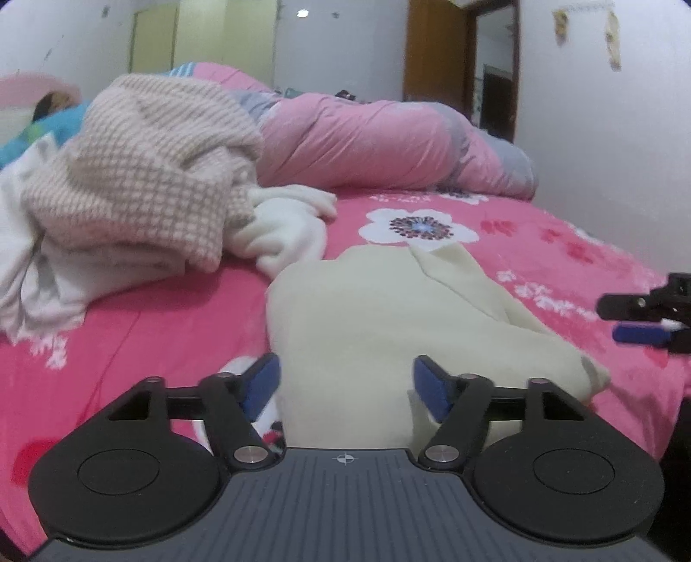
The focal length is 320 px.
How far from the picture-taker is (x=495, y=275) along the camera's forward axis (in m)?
0.441

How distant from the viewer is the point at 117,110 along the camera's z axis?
0.277 metres

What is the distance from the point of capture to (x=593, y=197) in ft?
4.230

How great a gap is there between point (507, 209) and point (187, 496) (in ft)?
3.112

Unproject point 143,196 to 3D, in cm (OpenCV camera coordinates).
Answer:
(-20.0, -8.9, 26.4)

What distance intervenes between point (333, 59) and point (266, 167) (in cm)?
205.6

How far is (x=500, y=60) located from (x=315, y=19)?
70.78 inches

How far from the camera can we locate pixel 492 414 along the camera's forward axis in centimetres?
8.8

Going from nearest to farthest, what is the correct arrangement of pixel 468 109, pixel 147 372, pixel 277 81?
pixel 147 372
pixel 277 81
pixel 468 109

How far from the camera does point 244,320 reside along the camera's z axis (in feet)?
0.985

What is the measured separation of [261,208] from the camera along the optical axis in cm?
44.4

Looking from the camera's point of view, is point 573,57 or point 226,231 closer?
point 226,231

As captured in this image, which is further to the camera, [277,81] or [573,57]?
[277,81]

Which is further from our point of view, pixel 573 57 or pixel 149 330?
pixel 573 57

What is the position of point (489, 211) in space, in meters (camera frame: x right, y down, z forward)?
(0.362, -0.198, 0.776)

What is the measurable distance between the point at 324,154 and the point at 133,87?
0.424 metres

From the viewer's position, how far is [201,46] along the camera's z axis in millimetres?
1495

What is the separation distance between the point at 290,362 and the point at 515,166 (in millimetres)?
1108

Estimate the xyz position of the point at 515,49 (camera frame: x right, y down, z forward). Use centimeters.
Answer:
(115.2, -165.2, 158.6)

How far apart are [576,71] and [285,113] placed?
172.5cm

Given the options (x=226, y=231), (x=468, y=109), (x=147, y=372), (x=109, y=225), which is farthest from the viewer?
(x=468, y=109)

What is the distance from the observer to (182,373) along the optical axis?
227mm

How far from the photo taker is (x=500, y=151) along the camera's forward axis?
985 mm
